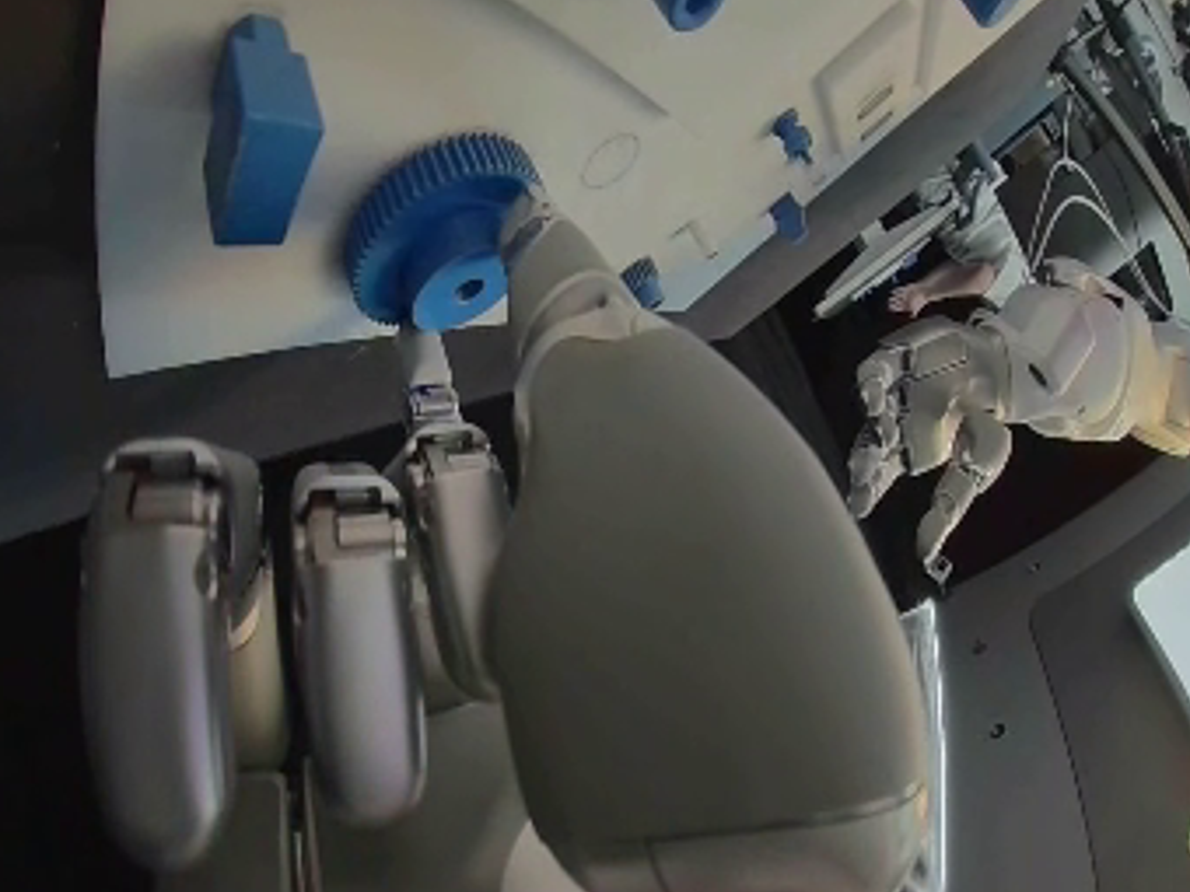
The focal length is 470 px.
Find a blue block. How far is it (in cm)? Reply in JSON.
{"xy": [260, 131], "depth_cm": 5.6}
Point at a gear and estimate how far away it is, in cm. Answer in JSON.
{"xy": [439, 236], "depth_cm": 11.8}
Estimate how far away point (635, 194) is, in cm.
18.3
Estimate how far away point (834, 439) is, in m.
2.22
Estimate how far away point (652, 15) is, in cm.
9.0
